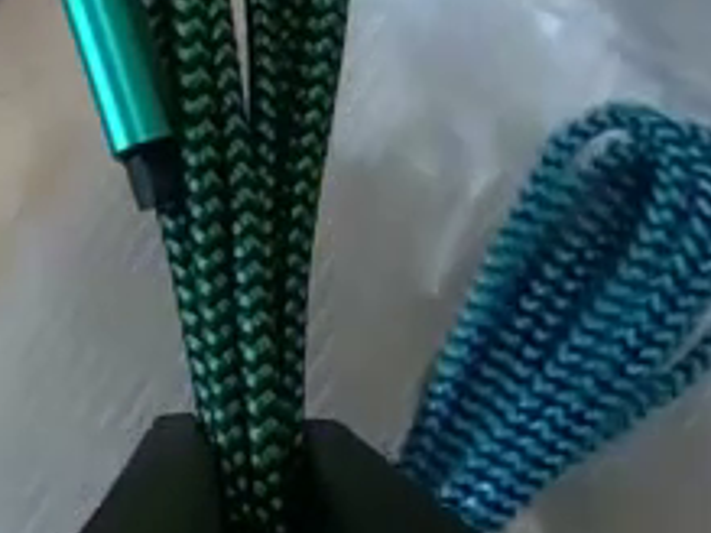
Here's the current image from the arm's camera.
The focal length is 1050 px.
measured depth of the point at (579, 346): 13 centimeters
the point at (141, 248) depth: 16 centimeters
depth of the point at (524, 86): 16 centimeters
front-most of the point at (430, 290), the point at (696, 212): The point at (696, 212)
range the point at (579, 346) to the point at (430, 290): 3 centimeters
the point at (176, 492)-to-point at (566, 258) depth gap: 5 centimeters
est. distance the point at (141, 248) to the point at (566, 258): 6 centimeters
